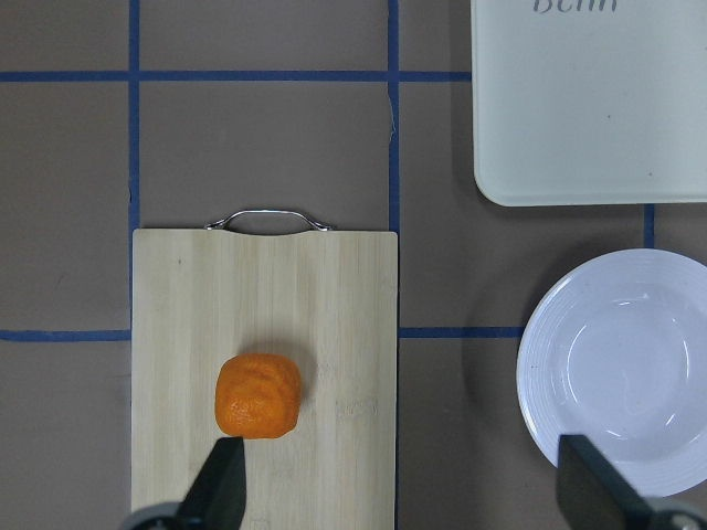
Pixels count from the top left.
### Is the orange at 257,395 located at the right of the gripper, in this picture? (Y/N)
N

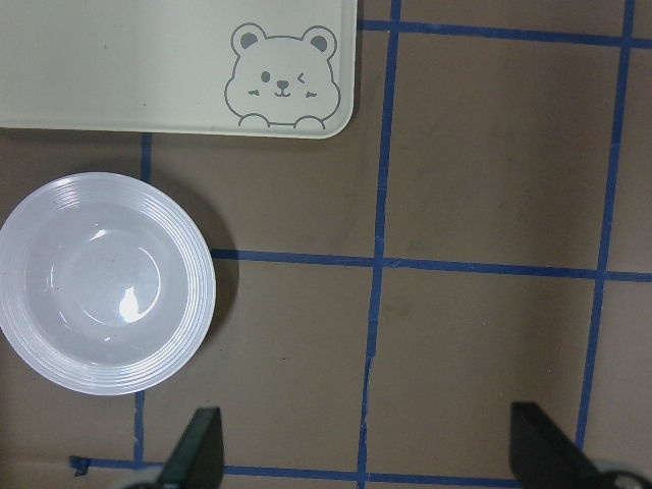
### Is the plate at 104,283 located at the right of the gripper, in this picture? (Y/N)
N

